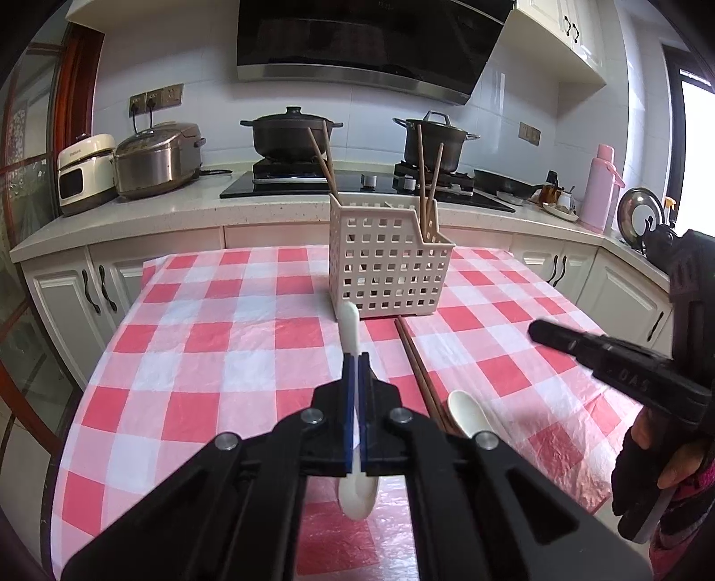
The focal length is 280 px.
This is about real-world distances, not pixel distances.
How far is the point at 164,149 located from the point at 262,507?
0.830 meters

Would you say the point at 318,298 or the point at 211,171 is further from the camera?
the point at 211,171

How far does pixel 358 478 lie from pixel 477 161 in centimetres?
140.0

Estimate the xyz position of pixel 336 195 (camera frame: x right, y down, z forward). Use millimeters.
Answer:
(-25, -122, 325)

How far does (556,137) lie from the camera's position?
1.115m

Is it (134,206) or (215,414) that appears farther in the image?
(134,206)

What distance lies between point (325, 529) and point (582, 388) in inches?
13.52

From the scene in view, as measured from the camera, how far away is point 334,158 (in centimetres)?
101.4

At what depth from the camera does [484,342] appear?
336 millimetres

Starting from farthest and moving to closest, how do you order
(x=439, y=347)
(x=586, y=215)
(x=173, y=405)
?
(x=586, y=215) > (x=439, y=347) > (x=173, y=405)

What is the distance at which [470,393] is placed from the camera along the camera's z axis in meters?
0.262

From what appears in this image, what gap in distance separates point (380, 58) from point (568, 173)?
120.2 centimetres

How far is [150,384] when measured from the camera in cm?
22.4

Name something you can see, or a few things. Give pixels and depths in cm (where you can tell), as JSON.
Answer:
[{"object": "rice cooker", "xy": [154, 159], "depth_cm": 53.1}, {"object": "cream spoon", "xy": [350, 328]}, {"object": "pink flask", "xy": [600, 188]}, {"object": "white perforated basket", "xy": [386, 264], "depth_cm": 32.0}]

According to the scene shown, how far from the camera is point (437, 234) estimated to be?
36.3 centimetres

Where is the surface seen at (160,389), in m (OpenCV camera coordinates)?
(-0.203, 0.099, 0.221)

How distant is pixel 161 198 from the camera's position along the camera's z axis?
22.07 inches

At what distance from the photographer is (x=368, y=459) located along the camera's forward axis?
2.65 inches
